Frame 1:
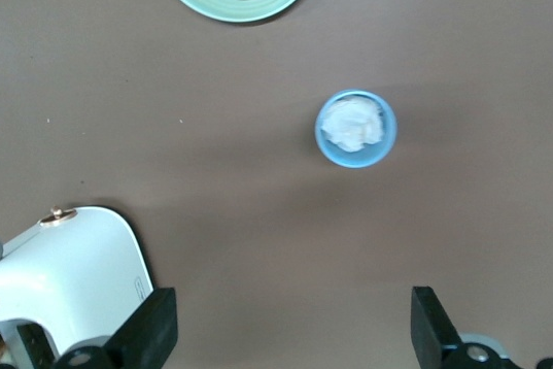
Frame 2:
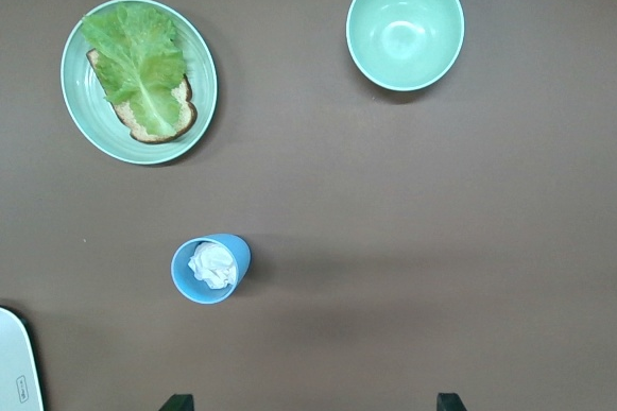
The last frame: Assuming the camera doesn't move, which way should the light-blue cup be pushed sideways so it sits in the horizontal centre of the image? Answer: right
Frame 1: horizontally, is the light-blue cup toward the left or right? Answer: right
